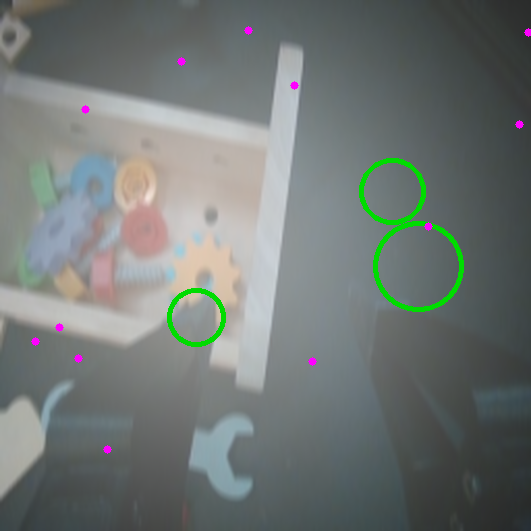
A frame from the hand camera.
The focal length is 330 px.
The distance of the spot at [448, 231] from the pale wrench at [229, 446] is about 230 mm.
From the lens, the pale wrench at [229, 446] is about 246 mm away.
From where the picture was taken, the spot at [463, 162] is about 297 mm away.
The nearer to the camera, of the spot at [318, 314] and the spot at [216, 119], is the spot at [216, 119].
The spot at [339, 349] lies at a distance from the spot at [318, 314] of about 27 mm.
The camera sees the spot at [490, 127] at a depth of 304 mm.
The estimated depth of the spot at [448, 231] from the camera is 285 mm.
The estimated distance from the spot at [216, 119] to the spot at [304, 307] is 130 mm.
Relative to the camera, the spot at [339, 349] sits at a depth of 265 mm.
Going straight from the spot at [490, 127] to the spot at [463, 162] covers 41 mm.
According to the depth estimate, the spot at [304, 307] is 270 mm from the camera.
